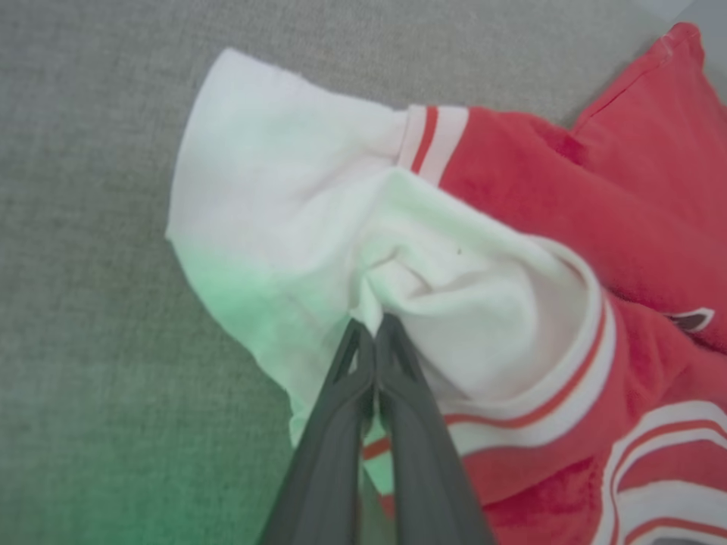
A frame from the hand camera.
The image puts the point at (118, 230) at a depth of 104 millimeters.
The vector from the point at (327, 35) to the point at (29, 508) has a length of 176 millimeters.
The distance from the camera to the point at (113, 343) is 98 millimeters.
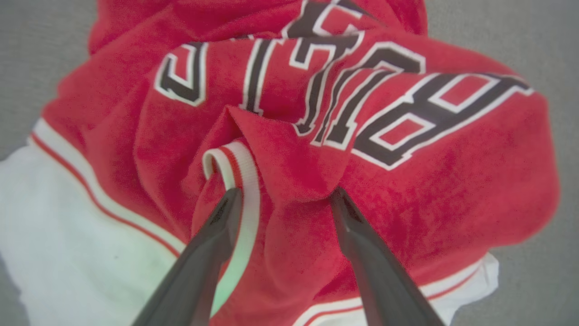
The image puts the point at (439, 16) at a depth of 182 millimeters.
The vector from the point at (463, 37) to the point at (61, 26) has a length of 317 millimeters.
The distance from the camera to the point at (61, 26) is 145 millimeters.
